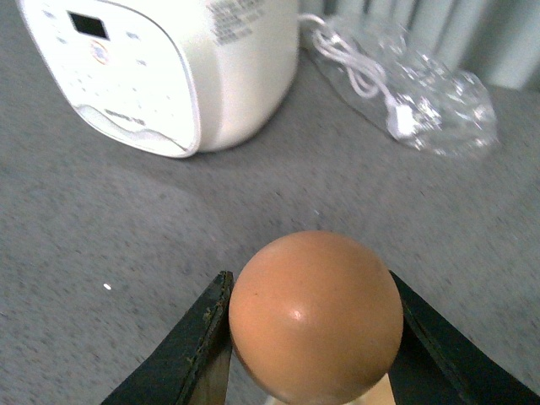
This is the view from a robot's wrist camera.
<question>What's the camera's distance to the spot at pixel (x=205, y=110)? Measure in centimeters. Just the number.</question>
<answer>26.6</answer>
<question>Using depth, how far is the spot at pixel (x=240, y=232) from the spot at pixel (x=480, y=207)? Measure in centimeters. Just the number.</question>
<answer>22.4</answer>
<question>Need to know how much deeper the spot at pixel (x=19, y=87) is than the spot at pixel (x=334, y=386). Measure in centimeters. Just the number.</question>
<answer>35.7</answer>
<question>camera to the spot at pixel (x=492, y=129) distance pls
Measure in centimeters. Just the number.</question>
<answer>33.8</answer>
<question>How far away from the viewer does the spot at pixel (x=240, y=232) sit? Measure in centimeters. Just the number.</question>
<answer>29.0</answer>
